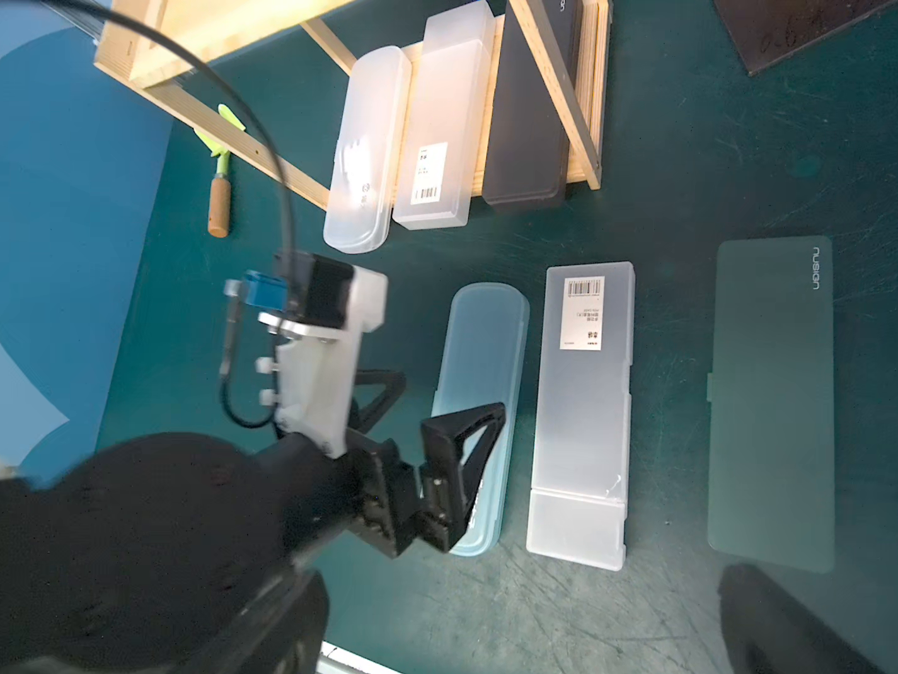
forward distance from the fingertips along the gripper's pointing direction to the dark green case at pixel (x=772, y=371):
188 mm.
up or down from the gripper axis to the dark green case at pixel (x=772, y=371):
Down.
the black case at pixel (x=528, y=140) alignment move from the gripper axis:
Right 10 mm / up 81 mm.
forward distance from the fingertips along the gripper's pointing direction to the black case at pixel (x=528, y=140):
342 mm.
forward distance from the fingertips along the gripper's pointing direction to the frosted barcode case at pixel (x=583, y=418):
208 mm.
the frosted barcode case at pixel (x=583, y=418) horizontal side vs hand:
Right.
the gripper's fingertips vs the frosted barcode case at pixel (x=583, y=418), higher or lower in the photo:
Lower.
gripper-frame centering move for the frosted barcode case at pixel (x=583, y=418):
Right 52 mm / down 95 mm.
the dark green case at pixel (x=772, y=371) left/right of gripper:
Right.
